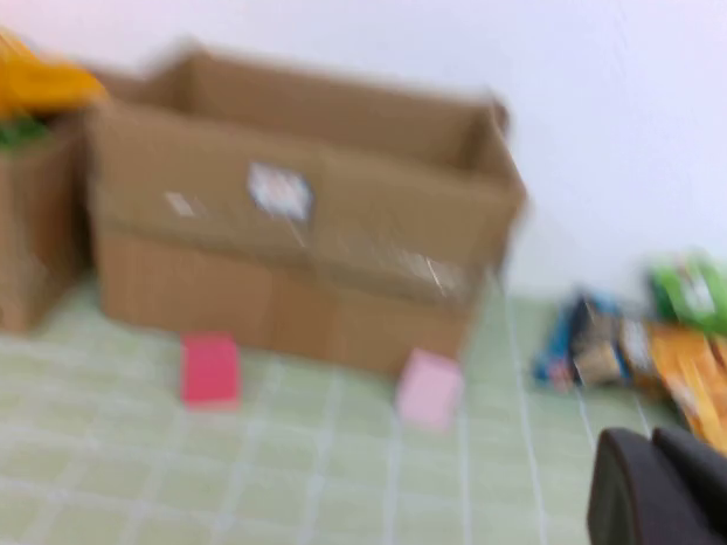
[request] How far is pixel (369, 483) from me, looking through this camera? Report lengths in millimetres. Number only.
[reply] 481
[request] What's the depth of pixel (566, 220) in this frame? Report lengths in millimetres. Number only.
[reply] 698
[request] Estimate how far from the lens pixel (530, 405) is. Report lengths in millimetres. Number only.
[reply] 586
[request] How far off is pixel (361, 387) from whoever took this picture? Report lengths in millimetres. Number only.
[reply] 563
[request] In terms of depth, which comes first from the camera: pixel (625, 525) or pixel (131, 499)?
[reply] pixel (625, 525)
